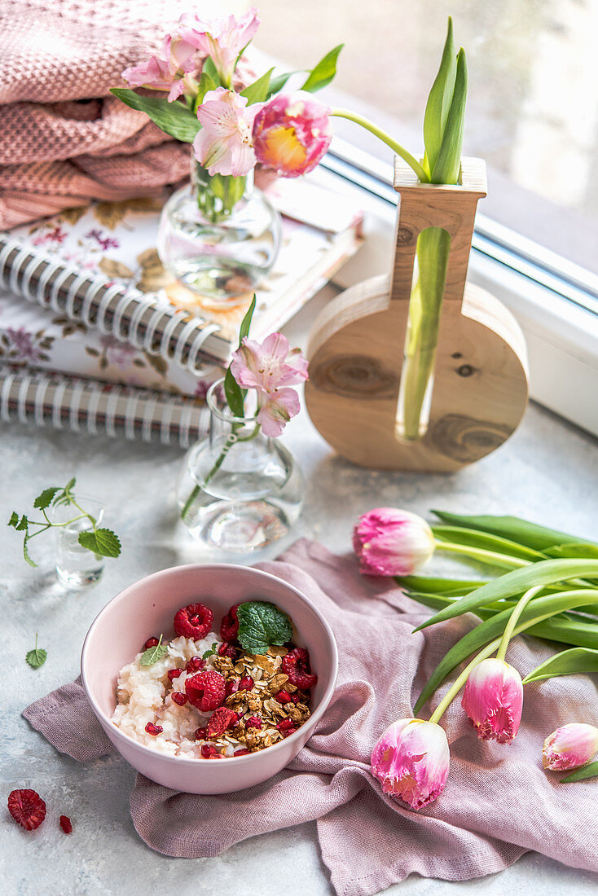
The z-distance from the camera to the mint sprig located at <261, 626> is 70.8 centimeters.
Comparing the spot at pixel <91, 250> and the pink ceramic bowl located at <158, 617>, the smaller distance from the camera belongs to the pink ceramic bowl located at <158, 617>.
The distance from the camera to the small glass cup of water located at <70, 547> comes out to 78.4 centimeters.
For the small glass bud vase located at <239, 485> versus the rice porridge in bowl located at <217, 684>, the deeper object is the small glass bud vase.
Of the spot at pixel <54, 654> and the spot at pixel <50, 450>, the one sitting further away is the spot at pixel <50, 450>.
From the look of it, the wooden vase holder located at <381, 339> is 81.0 centimeters from the camera.
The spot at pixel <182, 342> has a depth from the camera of 83.0 centimeters.
